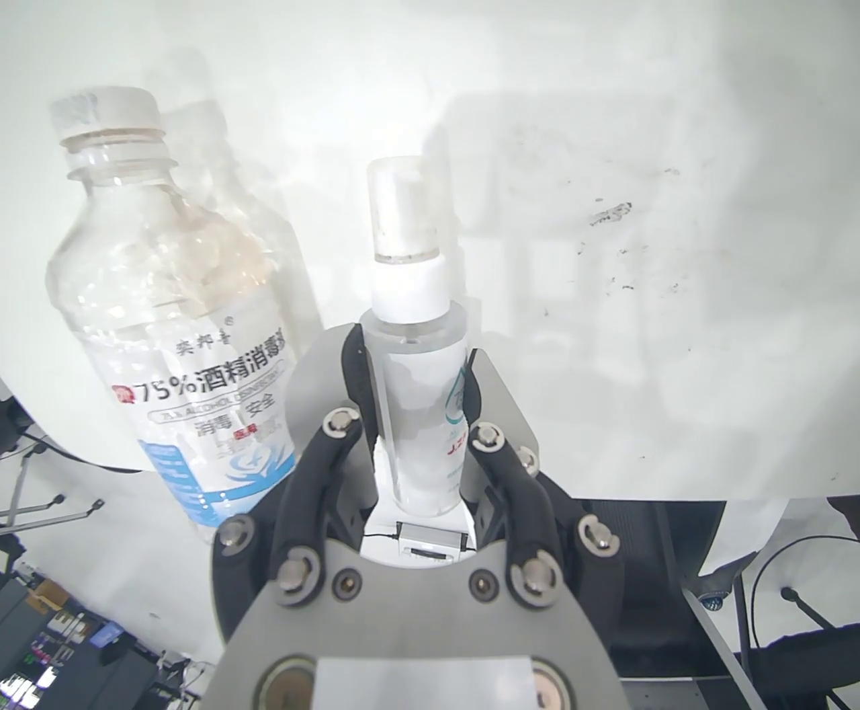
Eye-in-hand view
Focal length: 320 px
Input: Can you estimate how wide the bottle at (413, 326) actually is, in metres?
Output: ~0.035 metres
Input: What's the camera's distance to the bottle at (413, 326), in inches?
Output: ~4.2 inches
